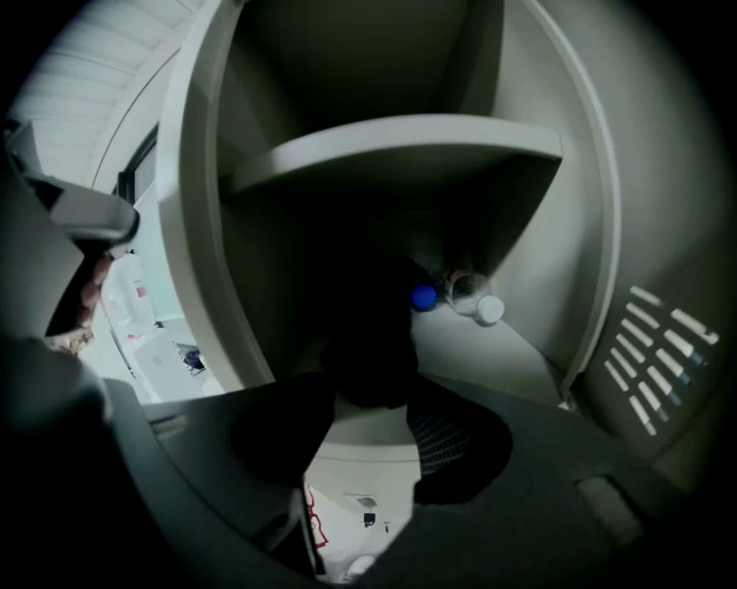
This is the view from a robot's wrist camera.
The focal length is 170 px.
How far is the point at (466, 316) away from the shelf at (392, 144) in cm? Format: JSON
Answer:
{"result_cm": 23.0}
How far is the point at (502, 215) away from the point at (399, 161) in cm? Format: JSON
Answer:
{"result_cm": 15.7}
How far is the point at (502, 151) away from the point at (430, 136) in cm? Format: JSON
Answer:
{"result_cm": 6.4}
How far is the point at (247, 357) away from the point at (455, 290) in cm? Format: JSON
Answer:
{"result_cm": 30.0}
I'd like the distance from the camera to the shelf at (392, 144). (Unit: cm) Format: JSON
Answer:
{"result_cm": 9.1}
